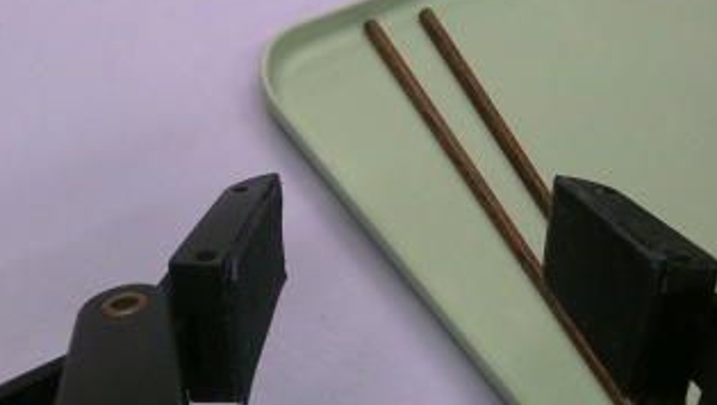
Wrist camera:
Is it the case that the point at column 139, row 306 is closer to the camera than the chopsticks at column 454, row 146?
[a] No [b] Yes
[b]

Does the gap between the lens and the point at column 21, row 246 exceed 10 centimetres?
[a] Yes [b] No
[a]

